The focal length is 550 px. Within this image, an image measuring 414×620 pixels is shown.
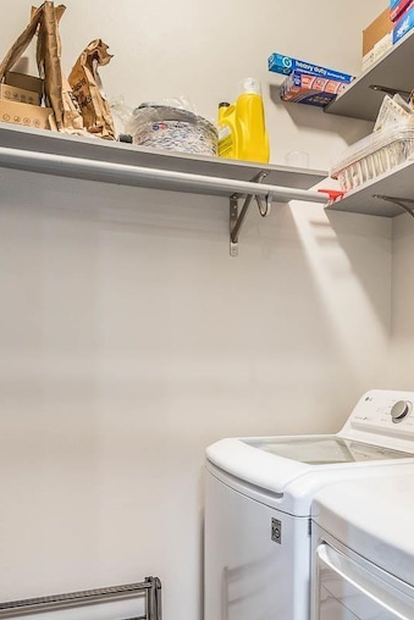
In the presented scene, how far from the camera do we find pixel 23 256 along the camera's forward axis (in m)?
1.79

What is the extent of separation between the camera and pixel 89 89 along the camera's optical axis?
67.2 inches

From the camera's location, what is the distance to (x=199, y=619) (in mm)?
1831

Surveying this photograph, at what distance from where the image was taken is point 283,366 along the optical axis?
6.64 feet

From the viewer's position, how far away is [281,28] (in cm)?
215

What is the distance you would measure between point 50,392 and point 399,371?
1312mm

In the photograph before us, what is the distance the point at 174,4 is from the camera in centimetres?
204

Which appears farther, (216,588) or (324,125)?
(324,125)

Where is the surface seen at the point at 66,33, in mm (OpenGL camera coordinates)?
(-437, 867, -1917)

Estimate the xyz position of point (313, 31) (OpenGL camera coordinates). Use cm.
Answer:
(41, 105, -219)

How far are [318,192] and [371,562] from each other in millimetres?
1323

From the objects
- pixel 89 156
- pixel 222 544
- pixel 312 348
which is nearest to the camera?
pixel 222 544

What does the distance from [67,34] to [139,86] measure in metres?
0.26

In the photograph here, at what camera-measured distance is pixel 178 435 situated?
187 centimetres

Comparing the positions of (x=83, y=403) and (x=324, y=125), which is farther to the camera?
(x=324, y=125)

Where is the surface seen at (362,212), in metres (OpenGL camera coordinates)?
(0.62, 0.38, -2.17)

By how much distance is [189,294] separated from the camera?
1.94 meters

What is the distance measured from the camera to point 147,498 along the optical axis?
1820 mm

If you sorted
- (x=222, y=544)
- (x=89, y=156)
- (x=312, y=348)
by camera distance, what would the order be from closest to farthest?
(x=222, y=544) < (x=89, y=156) < (x=312, y=348)

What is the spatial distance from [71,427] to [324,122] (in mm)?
1486

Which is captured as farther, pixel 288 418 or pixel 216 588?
pixel 288 418

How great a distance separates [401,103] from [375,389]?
0.96 m

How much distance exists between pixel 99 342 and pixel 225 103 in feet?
3.07
